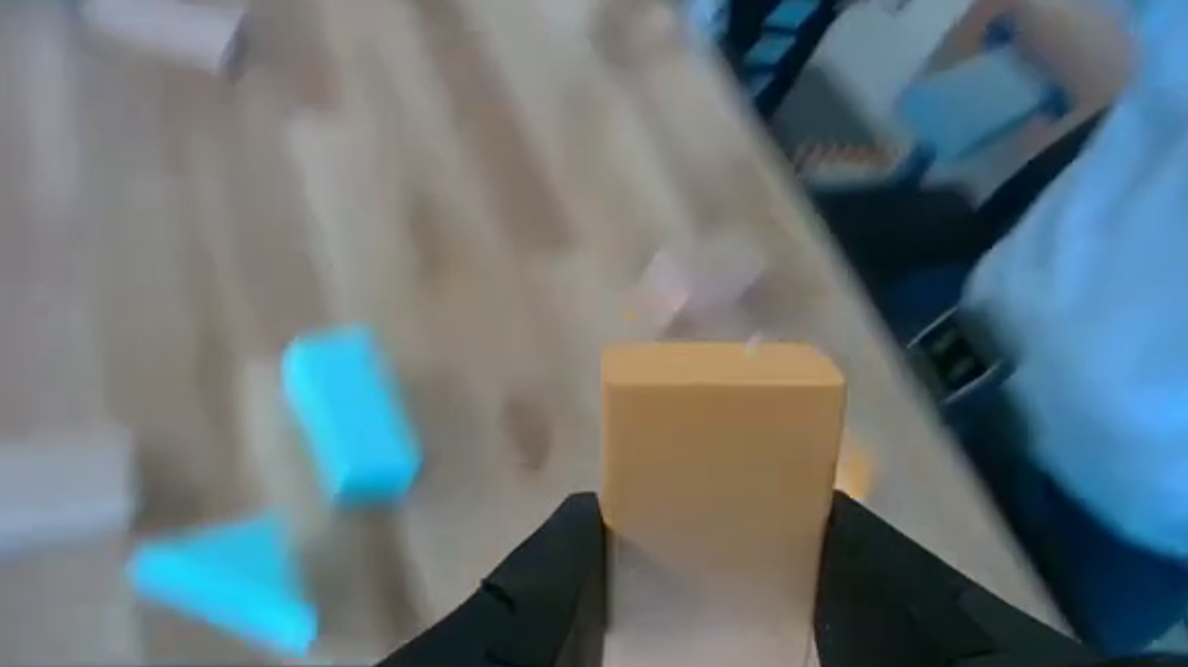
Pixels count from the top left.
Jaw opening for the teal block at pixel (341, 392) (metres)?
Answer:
0.036
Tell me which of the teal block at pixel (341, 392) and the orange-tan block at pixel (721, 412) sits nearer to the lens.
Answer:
orange-tan block
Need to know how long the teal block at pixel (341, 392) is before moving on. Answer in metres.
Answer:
0.069
